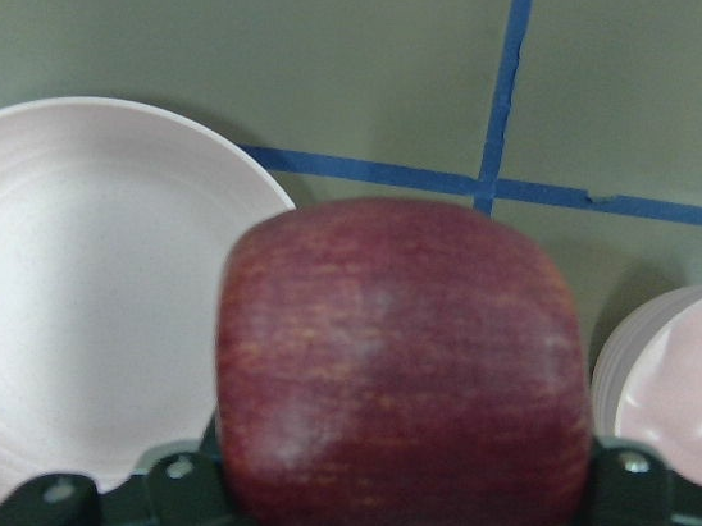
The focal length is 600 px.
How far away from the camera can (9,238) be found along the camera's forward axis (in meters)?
0.262

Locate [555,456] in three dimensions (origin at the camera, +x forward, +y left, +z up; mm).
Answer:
(101, -34, -33)

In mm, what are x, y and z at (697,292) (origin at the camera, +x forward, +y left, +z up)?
(282, -163, -14)

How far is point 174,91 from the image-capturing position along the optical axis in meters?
0.267

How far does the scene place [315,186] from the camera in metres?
0.285

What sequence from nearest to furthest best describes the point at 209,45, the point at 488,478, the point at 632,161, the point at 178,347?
the point at 488,478
the point at 209,45
the point at 178,347
the point at 632,161

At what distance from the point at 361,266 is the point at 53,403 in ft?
0.784

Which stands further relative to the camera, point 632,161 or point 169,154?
point 632,161

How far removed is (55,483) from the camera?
4.16 inches

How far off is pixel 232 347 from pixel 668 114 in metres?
0.287

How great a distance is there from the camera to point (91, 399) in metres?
0.284

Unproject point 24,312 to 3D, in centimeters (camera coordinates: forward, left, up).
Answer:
(27.1, 14.9, -2.3)

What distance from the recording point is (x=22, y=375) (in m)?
0.276

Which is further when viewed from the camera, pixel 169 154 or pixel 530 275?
pixel 169 154

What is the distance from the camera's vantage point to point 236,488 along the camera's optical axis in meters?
0.102

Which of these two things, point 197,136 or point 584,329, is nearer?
point 197,136

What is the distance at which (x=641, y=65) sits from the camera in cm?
29.9

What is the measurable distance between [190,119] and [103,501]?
8.07 inches

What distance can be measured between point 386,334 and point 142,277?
0.208 m

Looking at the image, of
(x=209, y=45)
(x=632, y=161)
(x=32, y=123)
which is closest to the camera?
(x=32, y=123)

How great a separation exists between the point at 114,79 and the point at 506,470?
238 mm

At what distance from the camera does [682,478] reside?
4.14 inches

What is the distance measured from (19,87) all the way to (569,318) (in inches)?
9.84
